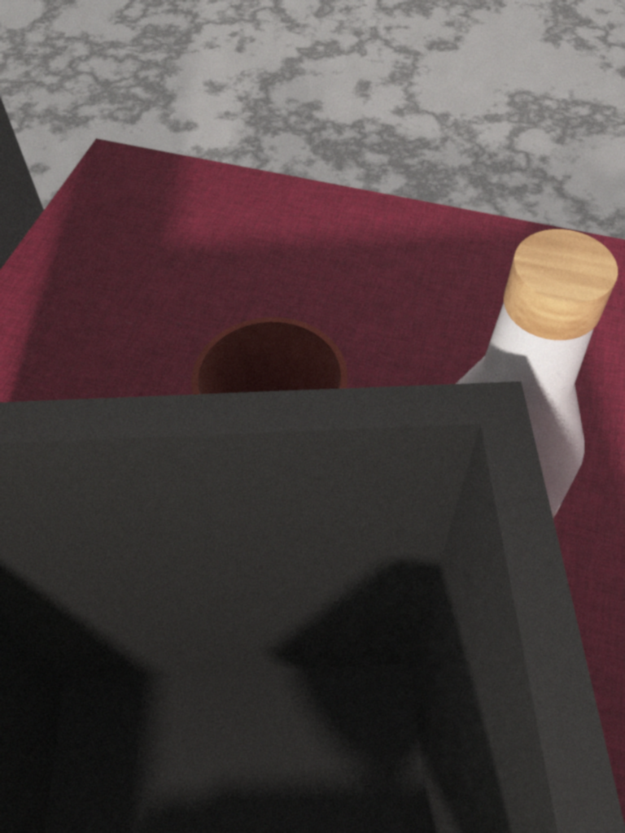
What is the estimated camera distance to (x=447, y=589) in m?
0.278

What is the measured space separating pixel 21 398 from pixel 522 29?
76.96 inches

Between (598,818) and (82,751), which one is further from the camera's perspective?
(82,751)

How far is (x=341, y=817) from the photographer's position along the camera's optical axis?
357mm

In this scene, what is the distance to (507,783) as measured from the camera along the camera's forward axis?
0.660 feet

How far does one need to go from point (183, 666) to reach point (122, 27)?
207.1 cm

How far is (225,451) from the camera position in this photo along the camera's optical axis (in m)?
0.222

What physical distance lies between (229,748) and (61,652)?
9.1 centimetres

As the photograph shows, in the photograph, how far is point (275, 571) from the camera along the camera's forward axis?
293 millimetres

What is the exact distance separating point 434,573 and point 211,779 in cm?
15.8

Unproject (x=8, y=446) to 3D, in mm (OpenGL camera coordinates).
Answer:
(-83, -8, -216)

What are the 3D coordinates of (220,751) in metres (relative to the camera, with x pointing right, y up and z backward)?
(-0.043, -0.158, -0.373)

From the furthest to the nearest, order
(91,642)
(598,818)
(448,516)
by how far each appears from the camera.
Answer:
(91,642), (448,516), (598,818)

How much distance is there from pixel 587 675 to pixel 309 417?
0.094 meters

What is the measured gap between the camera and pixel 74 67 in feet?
6.438

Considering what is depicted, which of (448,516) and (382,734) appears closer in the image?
(448,516)

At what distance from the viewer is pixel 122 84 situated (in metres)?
1.919

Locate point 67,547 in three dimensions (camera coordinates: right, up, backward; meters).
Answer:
(-0.084, -0.045, -0.270)

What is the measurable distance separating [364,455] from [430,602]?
0.117 m

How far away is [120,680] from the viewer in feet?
1.288

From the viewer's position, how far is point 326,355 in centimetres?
37.4

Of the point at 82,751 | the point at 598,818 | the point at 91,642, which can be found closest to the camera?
the point at 598,818
